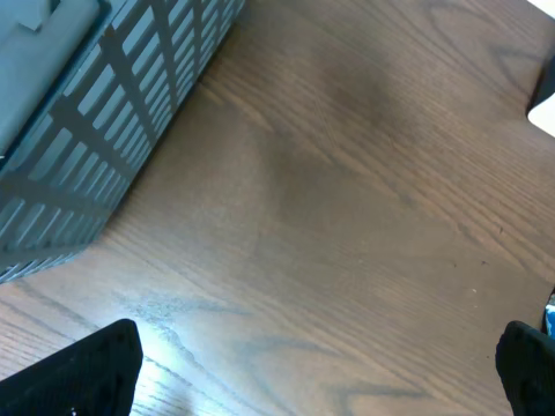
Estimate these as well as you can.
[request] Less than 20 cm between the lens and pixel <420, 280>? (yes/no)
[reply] no
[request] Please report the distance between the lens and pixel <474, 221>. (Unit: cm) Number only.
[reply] 43.1
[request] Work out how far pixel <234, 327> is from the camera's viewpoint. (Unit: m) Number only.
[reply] 0.387
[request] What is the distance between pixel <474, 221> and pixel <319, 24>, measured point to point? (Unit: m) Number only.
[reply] 0.301
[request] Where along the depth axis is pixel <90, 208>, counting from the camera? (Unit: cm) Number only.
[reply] 28.3
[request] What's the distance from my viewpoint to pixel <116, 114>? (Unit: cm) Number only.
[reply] 22.7
